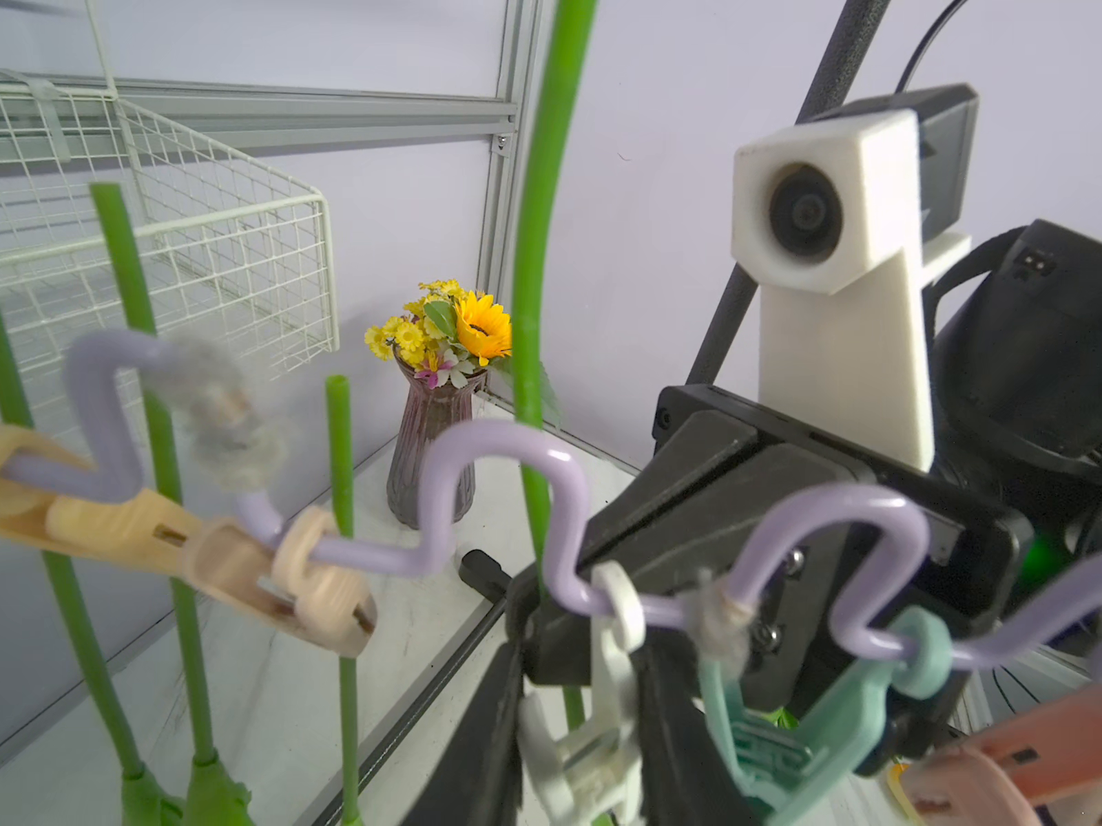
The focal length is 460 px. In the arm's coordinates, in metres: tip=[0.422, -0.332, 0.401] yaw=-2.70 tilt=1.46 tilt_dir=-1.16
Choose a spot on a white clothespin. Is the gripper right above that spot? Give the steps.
White clothespin: at (583, 769)
Where the gripper would land: (585, 669)
Error right in the image ≈ -0.001 m
Error up in the image ≈ -0.017 m
Image right, in the arm's axes = (cos(yaw), sin(yaw)) = (cos(-2.70), sin(-2.70)) = (-0.904, -0.427)
Image up, in the arm's axes = (-sin(yaw), cos(yaw)) = (0.427, -0.904)
Move = error right × image right + error up × image up = -0.001 × (-0.904, -0.427) + (-0.017) × (0.427, -0.904) = (-0.006, 0.016) m
New position = tip + move = (0.422, -0.332) + (-0.006, 0.016) = (0.416, -0.316) m
Length of the move = √((-0.006)² + 0.016²) = 0.017 m
Lined up (within 0.02 m)? 0.017 < 0.02, so yes
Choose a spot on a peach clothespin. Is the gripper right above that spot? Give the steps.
Peach clothespin: at (321, 606)
Where the gripper would land: (585, 669)
Error right in the image ≈ -0.050 m
Error up in the image ≈ -0.003 m
Image right, in the arm's axes = (cos(yaw), sin(yaw)) = (cos(-2.70), sin(-2.70)) = (-0.904, -0.427)
Image up, in the arm's axes = (-sin(yaw), cos(yaw)) = (0.427, -0.904)
Move = error right × image right + error up × image up = -0.050 × (-0.904, -0.427) + (-0.003) × (0.427, -0.904) = (0.044, 0.024) m
New position = tip + move = (0.422, -0.332) + (0.044, 0.024) = (0.466, -0.308) m
Length of the move = √(0.044² + 0.024²) = 0.050 m
Lined up (within 0.02 m)? 0.050 ≥ 0.02, so no
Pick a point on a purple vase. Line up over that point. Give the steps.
Purple vase: at (437, 408)
Where the gripper would land: (585, 669)
Error right in the image ≈ -0.109 m
Error up in the image ≈ 0.347 m
Image right, in the arm's axes = (cos(yaw), sin(yaw)) = (cos(-2.70), sin(-2.70)) = (-0.904, -0.427)
Image up, in the arm's axes = (-sin(yaw), cos(yaw)) = (0.427, -0.904)
Move = error right × image right + error up × image up = -0.109 × (-0.904, -0.427) + 0.347 × (0.427, -0.904) = (0.247, -0.267) m
New position = tip + move = (0.422, -0.332) + (0.247, -0.267) = (0.669, -0.599) m
Length of the move = √(0.247² + (-0.267)²) = 0.364 m
Lined up already (within 0.02 m)? 0.364 ≥ 0.02, so no
